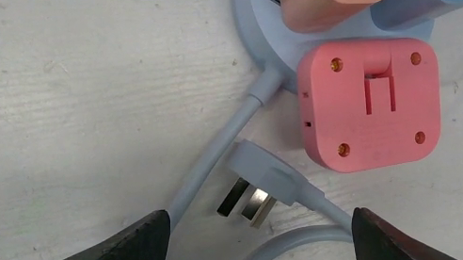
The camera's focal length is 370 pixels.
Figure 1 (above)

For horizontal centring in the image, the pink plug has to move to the left.
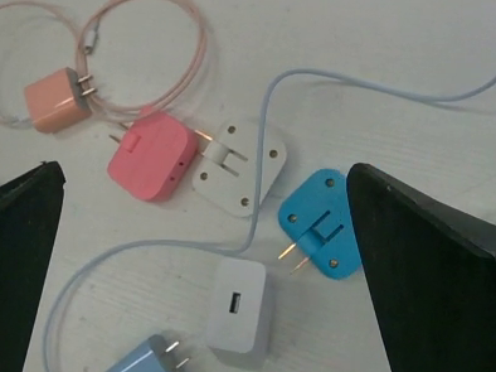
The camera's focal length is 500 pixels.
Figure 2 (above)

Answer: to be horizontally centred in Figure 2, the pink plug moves right.
